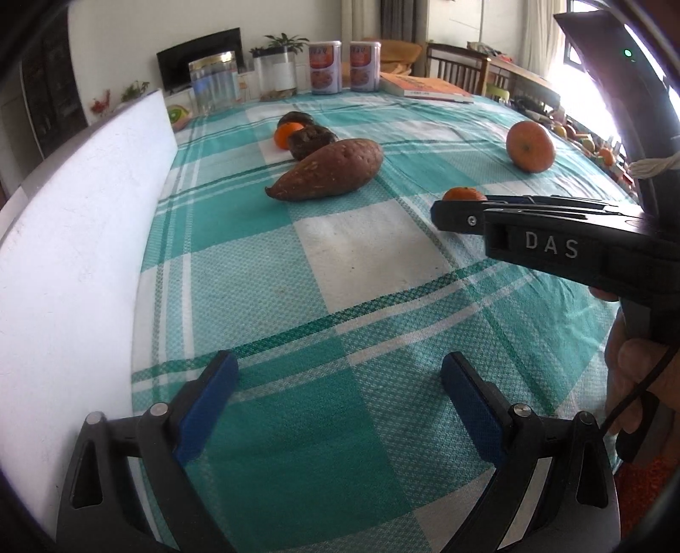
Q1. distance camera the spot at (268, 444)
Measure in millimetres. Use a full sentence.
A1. The estimated depth of the spot at (268, 444) from the camera is 91 mm.

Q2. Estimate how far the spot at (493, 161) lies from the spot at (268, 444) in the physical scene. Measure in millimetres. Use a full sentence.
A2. A string stretched from the spot at (268, 444) to the spot at (493, 161) would measure 344 mm.

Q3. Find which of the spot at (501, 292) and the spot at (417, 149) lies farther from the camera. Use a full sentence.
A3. Given the spot at (501, 292) and the spot at (417, 149), the farther one from the lens is the spot at (417, 149).

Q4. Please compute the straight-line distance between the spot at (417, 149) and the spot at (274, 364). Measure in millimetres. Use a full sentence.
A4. The 3D distance between the spot at (417, 149) and the spot at (274, 364) comes to 258 mm.

